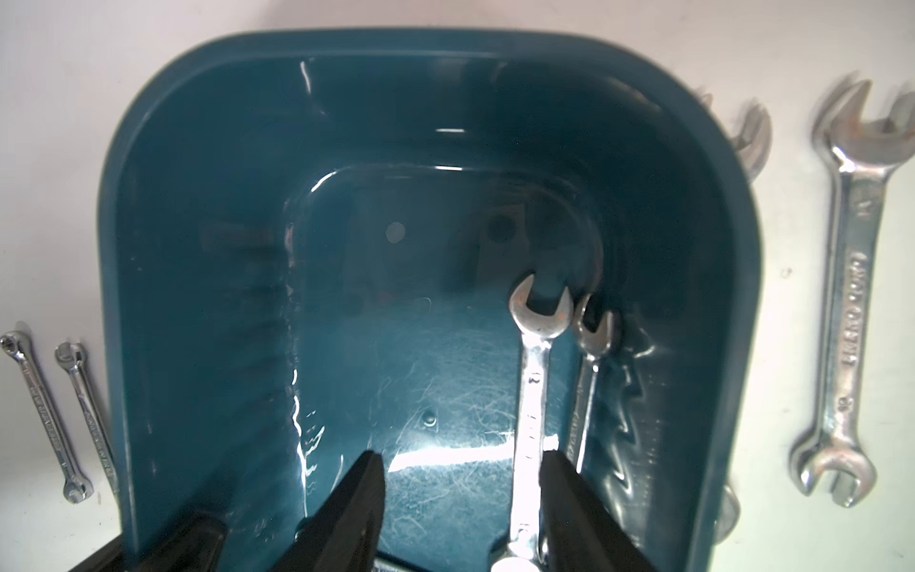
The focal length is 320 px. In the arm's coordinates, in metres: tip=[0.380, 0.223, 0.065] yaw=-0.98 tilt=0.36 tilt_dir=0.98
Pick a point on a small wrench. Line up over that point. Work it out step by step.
Small wrench: at (538, 326)
Going straight down, the gripper lands at: (474, 389)
Offset right in the image ~ 0.027 m
Offset up in the image ~ 0.028 m
Image right, in the arm's axes = (cos(yaw), sin(yaw)) = (cos(-0.98), sin(-0.98)) = (0.557, -0.830)
Image up, in the arm's axes = (-sin(yaw), cos(yaw)) = (0.830, 0.557)
Move = offset right * image right + offset up * image up = 0.027 * (0.557, -0.830) + 0.028 * (0.830, 0.557) = (0.038, -0.007) m
Target = tip + move = (0.380, 0.223) + (0.038, -0.007) = (0.418, 0.216) m
Length of the move = sqrt(0.038**2 + (-0.007)**2) = 0.039 m
Lined up to begin with (within 0.02 m)? 0.039 >= 0.02, so no
